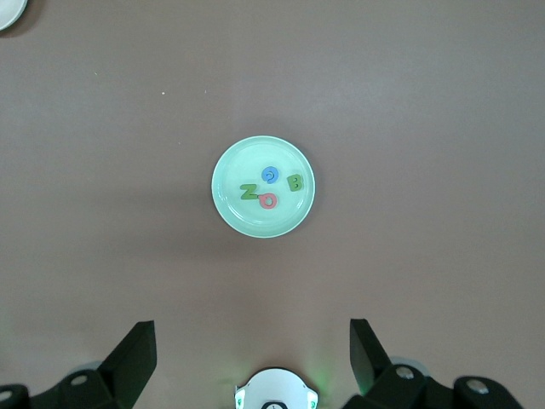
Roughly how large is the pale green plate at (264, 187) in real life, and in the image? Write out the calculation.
Actual size ≈ 19.8 cm
Opposite edges: (211, 186), (314, 186)
Size in pixels = 314 − 211 = 103 px
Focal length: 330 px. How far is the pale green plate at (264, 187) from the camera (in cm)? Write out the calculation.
Distance = focal length × actual size / size in pixels = 330 × 19.8 / 103 = 63.4 cm
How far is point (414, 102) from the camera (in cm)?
61.4
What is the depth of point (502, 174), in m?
0.634
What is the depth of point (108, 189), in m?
0.671
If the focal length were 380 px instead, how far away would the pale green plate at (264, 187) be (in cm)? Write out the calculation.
Distance = focal length × actual size / size in pixels = 380 × 19.8 / 103 = 73.0 cm
